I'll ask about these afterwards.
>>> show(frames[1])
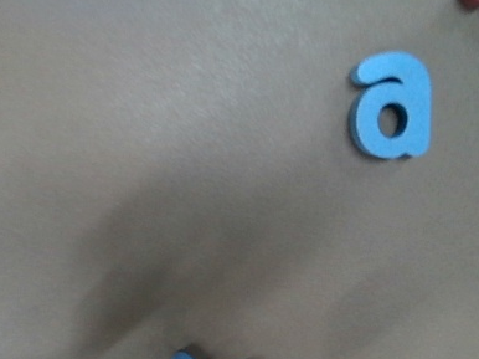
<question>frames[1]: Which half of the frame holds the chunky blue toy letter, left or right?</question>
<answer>right</answer>
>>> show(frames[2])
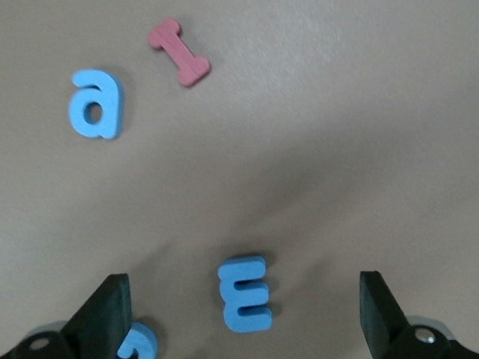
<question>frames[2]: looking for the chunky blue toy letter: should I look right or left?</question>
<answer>left</answer>
